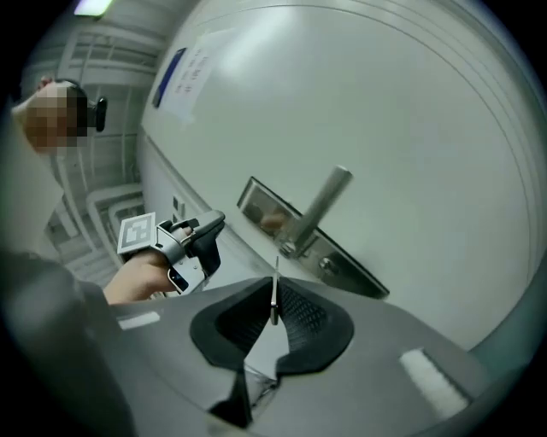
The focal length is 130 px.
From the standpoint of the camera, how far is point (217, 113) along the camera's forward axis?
22.2cm

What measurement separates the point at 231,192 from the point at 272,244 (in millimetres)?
133

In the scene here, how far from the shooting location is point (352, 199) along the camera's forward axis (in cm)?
16.5

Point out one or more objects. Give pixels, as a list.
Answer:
- small white strip [432,380]

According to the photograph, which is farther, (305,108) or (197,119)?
(197,119)

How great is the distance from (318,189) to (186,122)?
1.256 ft

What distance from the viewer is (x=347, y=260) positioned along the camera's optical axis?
0.583ft

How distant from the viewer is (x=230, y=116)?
0.698 feet

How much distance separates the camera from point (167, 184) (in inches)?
19.36

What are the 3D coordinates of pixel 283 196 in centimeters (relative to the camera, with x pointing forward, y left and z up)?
(20.8, -0.9, 2.8)

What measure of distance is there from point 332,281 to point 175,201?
2.110ft

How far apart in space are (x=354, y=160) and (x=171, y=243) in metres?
0.282

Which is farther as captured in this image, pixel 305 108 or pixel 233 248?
pixel 233 248

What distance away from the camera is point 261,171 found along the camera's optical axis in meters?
0.215

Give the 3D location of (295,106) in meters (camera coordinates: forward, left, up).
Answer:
(0.165, -0.027, 0.168)

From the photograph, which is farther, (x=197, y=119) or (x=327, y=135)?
(x=197, y=119)

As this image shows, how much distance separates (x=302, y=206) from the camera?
0.199 m

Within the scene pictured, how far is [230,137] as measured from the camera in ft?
0.735
